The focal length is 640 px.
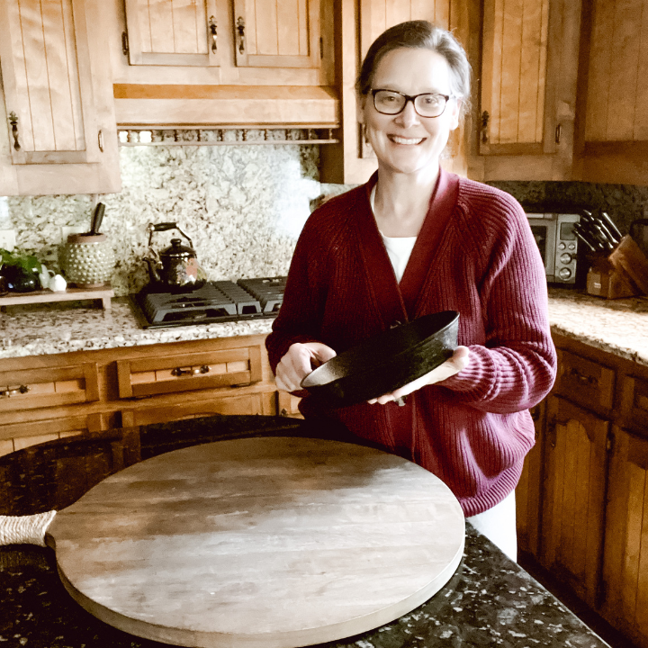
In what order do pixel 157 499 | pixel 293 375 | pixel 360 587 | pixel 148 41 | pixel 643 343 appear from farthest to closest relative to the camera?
pixel 148 41, pixel 643 343, pixel 293 375, pixel 157 499, pixel 360 587

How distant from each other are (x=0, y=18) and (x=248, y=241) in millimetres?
1175

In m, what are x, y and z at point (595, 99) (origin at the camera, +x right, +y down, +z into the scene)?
(0.93, -0.77, 2.20)

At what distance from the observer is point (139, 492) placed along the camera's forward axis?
88cm

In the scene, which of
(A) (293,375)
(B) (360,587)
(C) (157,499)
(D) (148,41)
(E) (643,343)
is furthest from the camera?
(D) (148,41)

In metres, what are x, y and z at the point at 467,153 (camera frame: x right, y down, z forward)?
(0.56, -0.66, 2.48)

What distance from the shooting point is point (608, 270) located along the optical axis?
7.45 ft

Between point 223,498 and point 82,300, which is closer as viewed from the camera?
point 223,498

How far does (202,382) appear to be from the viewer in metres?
2.15

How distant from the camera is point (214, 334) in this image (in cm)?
211

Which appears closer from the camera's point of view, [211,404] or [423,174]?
[423,174]

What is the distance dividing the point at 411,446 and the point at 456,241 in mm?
371

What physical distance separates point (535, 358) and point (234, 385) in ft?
4.36

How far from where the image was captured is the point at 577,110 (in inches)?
90.0

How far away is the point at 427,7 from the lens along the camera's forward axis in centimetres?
234

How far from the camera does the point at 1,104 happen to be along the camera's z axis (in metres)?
2.00

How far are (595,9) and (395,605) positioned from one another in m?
2.18

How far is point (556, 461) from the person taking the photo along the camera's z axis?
2.09 metres

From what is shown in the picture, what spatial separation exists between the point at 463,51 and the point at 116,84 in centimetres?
138

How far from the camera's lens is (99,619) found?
2.18 ft

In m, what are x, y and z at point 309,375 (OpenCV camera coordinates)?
(-0.02, 0.08, 0.98)

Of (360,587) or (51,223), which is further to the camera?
(51,223)

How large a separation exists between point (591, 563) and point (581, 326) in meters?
0.73
